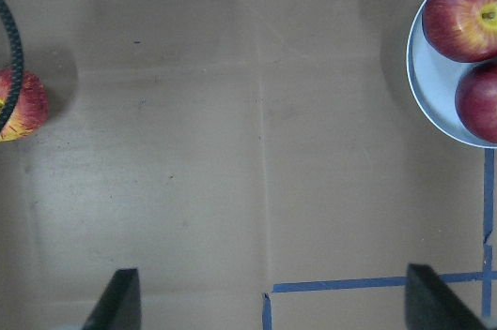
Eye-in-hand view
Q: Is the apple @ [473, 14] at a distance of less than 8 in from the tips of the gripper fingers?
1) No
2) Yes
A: 1)
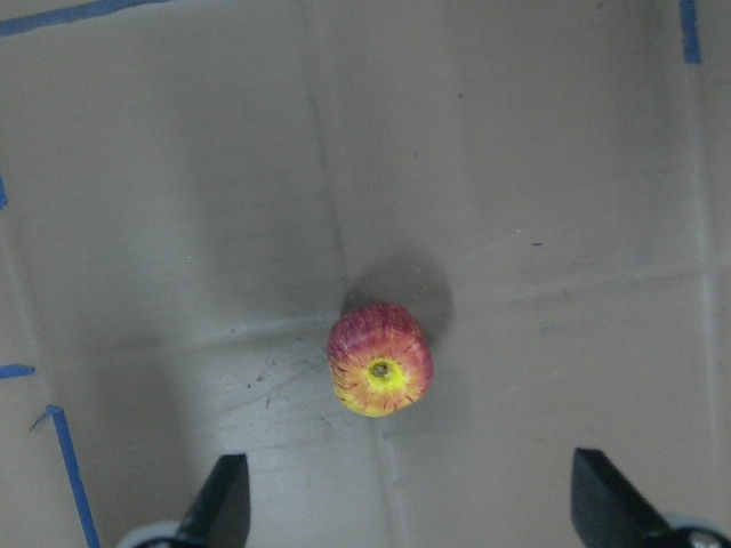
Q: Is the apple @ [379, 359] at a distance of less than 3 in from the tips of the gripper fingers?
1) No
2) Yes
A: 1)
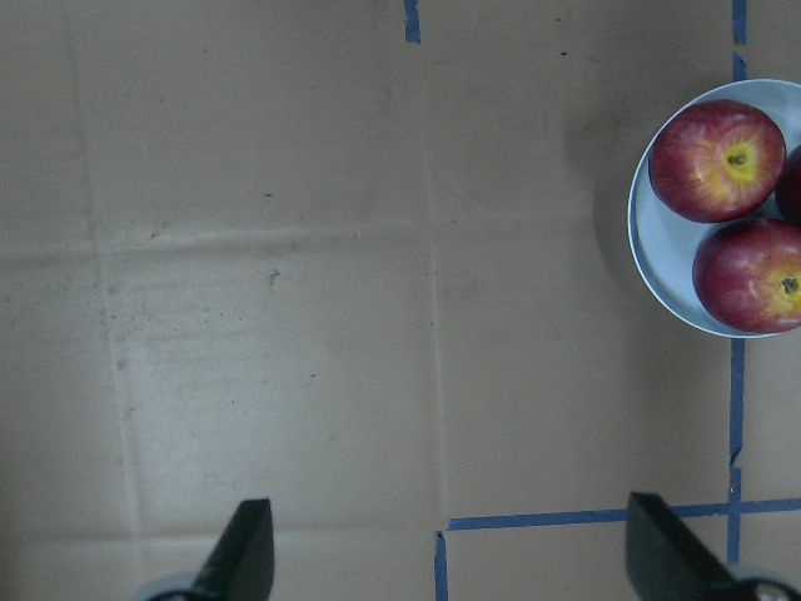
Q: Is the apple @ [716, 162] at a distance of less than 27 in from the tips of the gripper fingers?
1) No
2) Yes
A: 2)
